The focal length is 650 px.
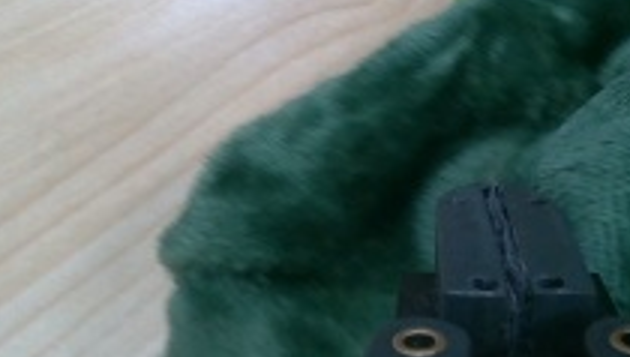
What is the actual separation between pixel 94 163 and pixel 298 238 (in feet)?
0.338

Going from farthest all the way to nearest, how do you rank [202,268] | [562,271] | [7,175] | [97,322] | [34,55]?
[34,55] > [7,175] > [97,322] > [202,268] > [562,271]

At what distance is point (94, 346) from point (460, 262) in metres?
0.127

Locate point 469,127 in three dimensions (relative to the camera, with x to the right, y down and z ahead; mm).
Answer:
(37, -12, 153)

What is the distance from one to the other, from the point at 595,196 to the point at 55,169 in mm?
163

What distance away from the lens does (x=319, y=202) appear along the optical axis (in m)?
0.129

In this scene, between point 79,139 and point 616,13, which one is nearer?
point 616,13

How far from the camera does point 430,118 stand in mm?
148

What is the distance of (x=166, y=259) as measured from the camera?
12.9 centimetres

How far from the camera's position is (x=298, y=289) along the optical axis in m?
0.122

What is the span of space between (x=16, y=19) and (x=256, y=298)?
161 mm

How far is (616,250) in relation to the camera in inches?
3.34

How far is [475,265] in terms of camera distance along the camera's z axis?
79 mm

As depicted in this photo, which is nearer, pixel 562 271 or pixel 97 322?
pixel 562 271

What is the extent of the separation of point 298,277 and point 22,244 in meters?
0.103

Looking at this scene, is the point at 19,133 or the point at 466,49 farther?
the point at 19,133

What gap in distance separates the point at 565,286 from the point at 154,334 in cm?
13.1

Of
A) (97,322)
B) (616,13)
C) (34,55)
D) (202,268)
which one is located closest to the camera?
(202,268)

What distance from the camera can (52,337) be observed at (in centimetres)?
17.9

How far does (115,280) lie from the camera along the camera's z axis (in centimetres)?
18.7

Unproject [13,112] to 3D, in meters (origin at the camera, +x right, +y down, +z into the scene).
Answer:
(-0.090, -0.020, 0.216)

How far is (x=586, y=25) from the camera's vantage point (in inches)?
6.02

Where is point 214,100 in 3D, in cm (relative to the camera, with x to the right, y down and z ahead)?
(-3.1, -2.5, 21.7)
